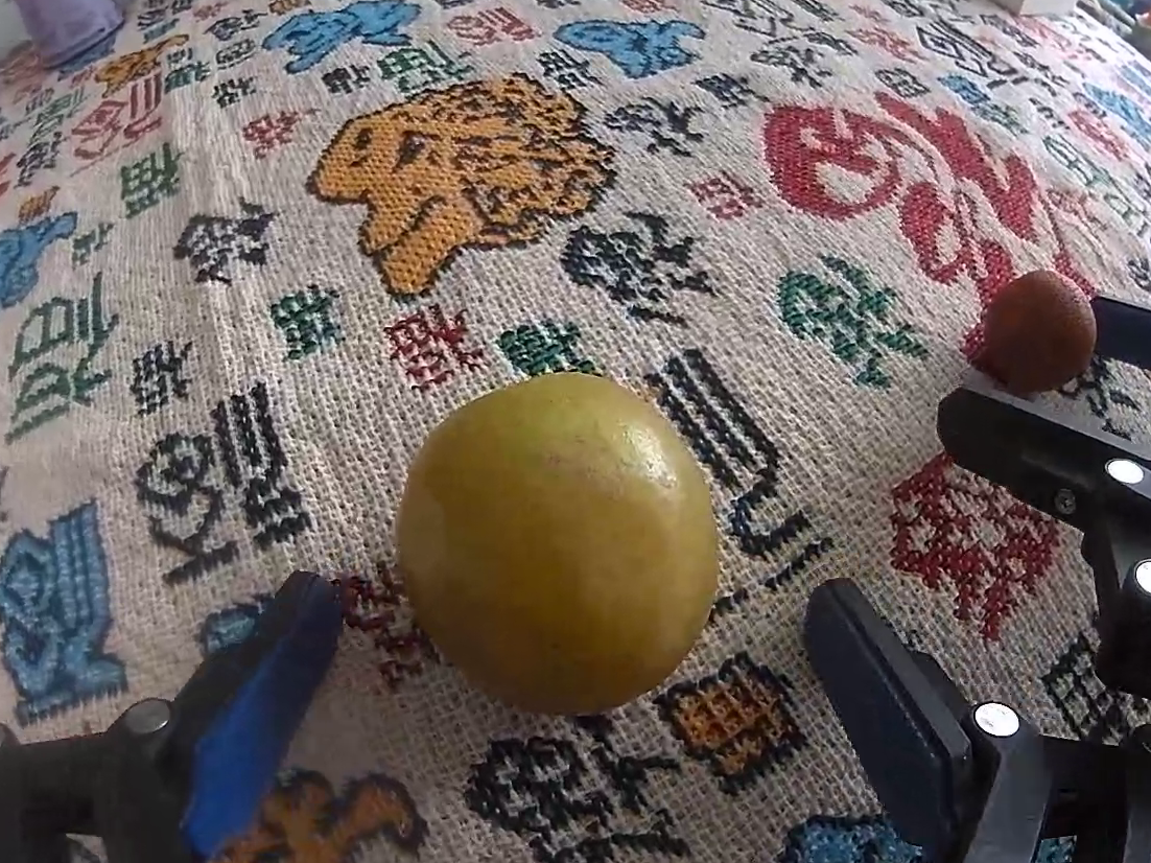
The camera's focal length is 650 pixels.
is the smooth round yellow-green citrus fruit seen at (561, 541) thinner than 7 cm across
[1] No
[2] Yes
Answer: [2]
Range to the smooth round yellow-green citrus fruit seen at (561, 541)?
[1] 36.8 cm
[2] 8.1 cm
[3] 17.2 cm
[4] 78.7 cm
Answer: [2]
